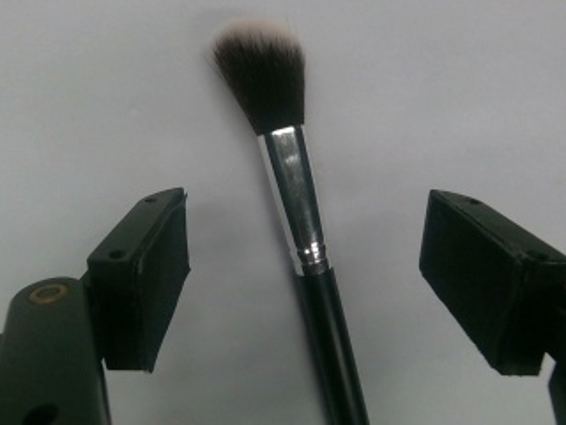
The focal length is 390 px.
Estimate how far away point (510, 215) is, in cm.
14.0
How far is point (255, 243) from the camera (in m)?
0.13
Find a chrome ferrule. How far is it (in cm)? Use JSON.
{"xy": [282, 144], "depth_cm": 11.8}
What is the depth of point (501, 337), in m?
0.07
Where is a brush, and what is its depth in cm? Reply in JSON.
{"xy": [257, 50], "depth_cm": 11.0}
